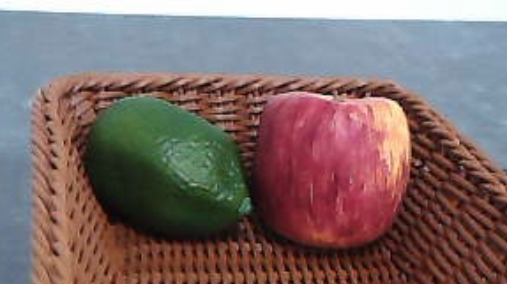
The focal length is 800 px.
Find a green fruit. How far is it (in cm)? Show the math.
Position in the image: (163, 166)
Edges: (90, 133), (248, 212)
Size in pixels = sqrt((248 - 90)^2 + (212 - 133)^2) = 177 px
True size ≈ 8.0 cm
Depth = focal length * true size / size in pixels = 800 * 8.0 / 177 = 36.2 cm
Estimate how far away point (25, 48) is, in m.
0.619
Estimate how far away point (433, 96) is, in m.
0.599
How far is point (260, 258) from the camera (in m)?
0.370
